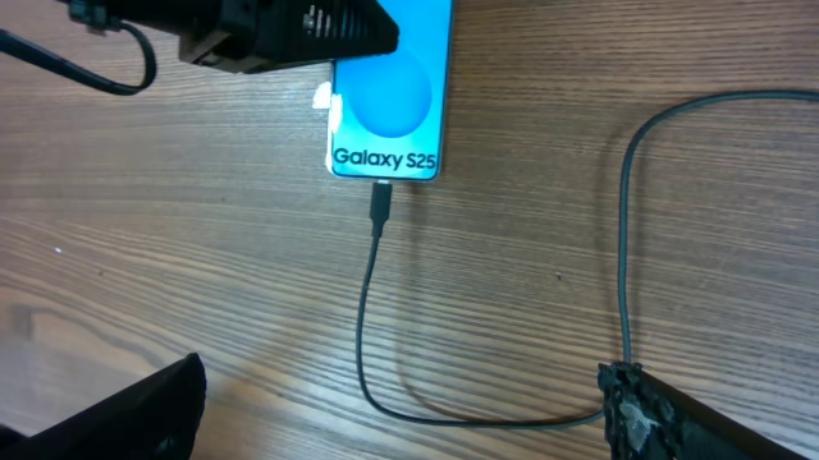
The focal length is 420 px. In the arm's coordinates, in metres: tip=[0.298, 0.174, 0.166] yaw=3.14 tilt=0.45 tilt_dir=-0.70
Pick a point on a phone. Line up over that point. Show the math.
Phone: at (388, 101)
Spot straight below the gripper: (505, 245)
Gap right in the picture ≈ -0.064 m
Gap up in the picture ≈ 0.086 m
Picture right, in the arm's axes = (cos(yaw), sin(yaw)) = (cos(3.14), sin(3.14)) = (-1.000, 0.002)
Picture up, in the arm's axes = (-sin(yaw), cos(yaw)) = (-0.002, -1.000)
Move = gap right × picture right + gap up × picture up = -0.064 × (-1.000, 0.002) + 0.086 × (-0.002, -1.000) = (0.064, -0.086) m
Target = tip + move = (0.298, 0.174) + (0.064, -0.086) = (0.362, 0.088) m
Distance to move = √(0.064² + (-0.086)²) = 0.107 m
Lined up to begin with (within 0.02 m)? 0.107 ≥ 0.02, so no
